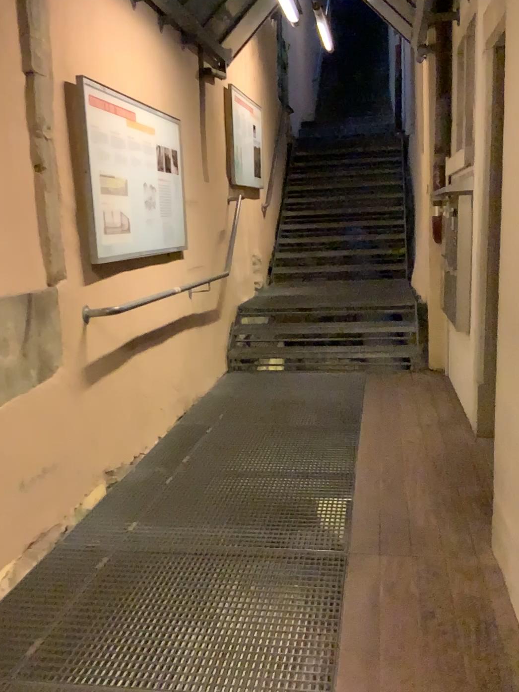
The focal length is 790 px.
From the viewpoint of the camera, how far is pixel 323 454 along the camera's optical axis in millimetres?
4348

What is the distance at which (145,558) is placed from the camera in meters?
3.09

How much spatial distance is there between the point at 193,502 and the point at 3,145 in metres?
1.78

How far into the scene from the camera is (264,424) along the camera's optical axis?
4.98m

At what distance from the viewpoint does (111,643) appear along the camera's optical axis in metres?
2.44

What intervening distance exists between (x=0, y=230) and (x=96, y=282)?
3.07 ft

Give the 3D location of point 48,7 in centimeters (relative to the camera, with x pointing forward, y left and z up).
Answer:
(362, 96, 154)

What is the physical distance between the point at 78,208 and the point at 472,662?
8.99ft

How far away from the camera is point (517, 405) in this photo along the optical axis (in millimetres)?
2354

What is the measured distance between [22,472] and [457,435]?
2.56m

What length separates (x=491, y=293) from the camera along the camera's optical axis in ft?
15.2

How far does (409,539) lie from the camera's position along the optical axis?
10.4 feet

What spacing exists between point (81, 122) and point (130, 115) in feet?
2.51

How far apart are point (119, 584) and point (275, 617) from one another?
632 millimetres

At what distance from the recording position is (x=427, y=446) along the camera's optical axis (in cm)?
442

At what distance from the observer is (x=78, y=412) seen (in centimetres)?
383

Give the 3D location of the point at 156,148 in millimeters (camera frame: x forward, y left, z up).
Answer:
(5023, 652, 1243)

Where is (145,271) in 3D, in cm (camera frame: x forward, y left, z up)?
(480, 70, 45)
